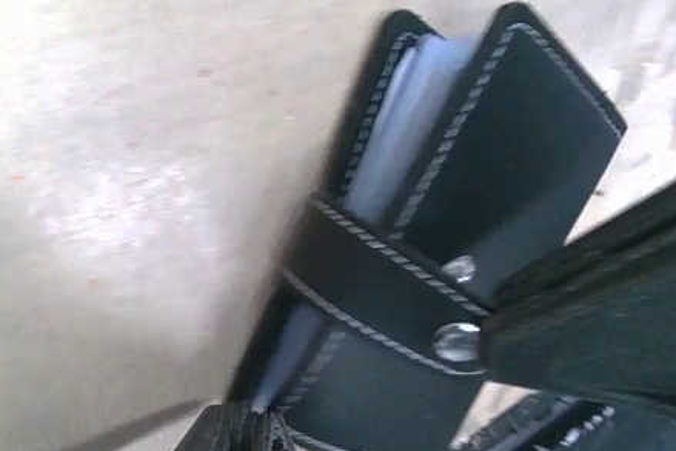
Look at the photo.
Is the card holder at x=422, y=230 less than 37 mm away from the gripper tips or not?
no
